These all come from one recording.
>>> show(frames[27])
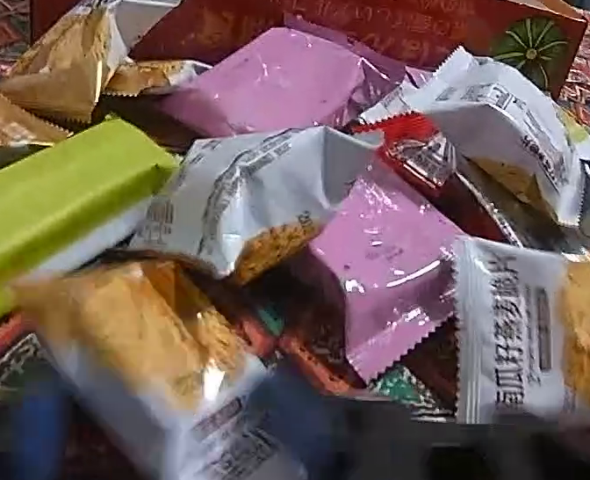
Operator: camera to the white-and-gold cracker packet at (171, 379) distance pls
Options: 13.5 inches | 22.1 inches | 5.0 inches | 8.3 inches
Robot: 5.0 inches
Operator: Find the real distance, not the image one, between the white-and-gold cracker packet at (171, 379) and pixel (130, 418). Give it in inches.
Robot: 0.4 inches
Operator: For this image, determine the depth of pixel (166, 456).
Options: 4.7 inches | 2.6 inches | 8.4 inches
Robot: 4.7 inches
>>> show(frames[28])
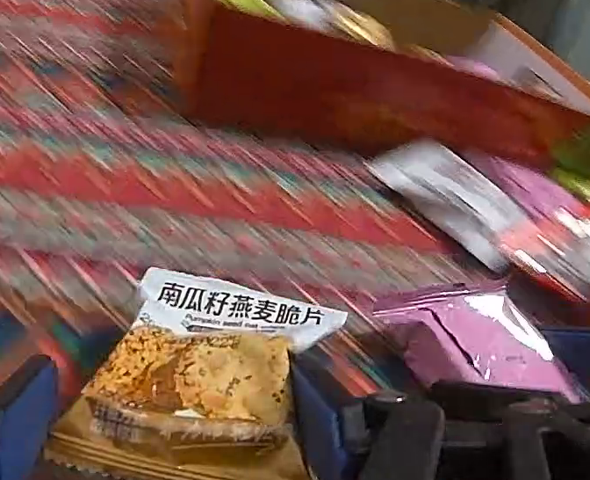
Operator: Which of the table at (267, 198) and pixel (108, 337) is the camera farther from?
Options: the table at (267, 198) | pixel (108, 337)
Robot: the table at (267, 198)
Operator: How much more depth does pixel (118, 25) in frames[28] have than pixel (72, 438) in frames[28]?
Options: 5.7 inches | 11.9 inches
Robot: 11.9 inches
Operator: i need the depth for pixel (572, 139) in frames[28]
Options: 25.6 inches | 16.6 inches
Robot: 16.6 inches
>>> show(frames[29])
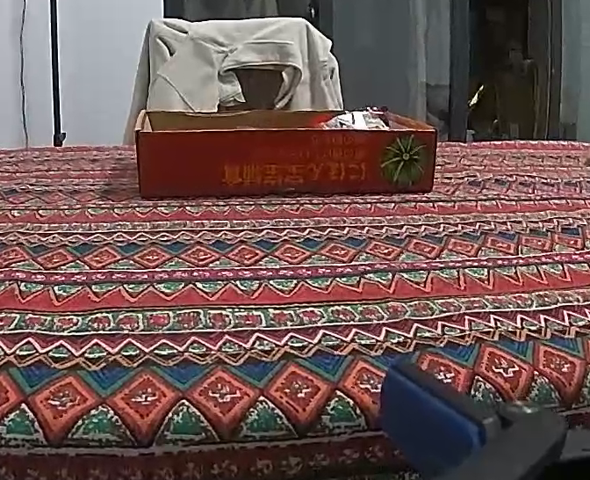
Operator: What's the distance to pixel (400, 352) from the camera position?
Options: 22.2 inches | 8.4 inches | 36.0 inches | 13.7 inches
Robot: 13.7 inches
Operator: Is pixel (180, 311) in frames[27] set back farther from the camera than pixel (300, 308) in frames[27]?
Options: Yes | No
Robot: No
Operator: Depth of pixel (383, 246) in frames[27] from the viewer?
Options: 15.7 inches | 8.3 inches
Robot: 8.3 inches
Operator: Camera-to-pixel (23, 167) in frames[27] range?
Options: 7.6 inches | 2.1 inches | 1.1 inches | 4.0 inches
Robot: 7.6 inches
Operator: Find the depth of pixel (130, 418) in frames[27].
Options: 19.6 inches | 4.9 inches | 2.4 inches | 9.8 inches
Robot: 4.9 inches
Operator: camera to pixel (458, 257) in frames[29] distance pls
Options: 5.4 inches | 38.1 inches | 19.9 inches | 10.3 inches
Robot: 19.9 inches
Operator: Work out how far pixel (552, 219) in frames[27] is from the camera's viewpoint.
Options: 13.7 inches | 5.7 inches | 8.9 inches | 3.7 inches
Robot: 8.9 inches
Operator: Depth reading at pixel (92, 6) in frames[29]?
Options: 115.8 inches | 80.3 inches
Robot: 80.3 inches
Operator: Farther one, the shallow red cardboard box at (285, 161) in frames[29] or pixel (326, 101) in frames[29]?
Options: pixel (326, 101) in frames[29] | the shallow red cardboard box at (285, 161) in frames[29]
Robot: pixel (326, 101) in frames[29]
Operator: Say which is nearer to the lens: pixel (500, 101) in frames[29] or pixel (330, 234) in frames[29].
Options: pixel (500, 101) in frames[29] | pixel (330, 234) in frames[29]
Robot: pixel (330, 234) in frames[29]
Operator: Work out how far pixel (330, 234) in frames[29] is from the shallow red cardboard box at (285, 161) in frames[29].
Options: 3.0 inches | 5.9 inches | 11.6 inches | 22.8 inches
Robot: 5.9 inches
